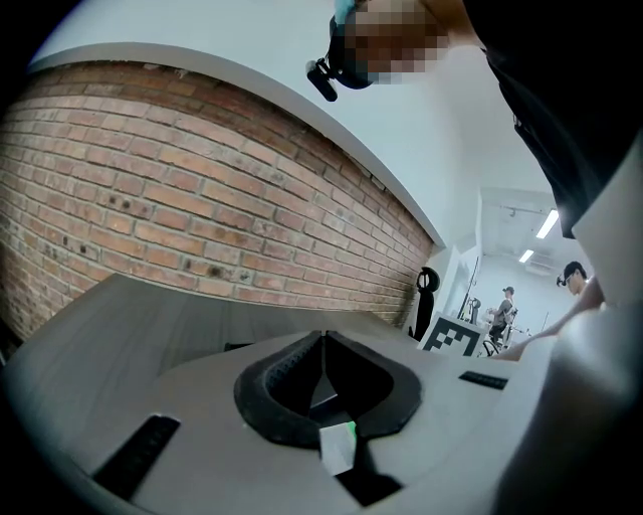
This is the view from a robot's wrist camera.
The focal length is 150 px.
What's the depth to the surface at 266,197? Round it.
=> 45 cm or so.
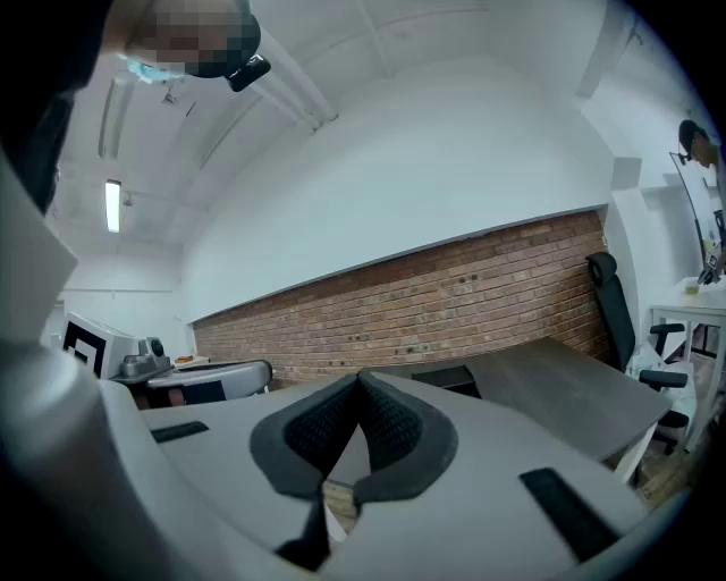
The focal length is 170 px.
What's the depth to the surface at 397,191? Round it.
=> 89 cm or so.
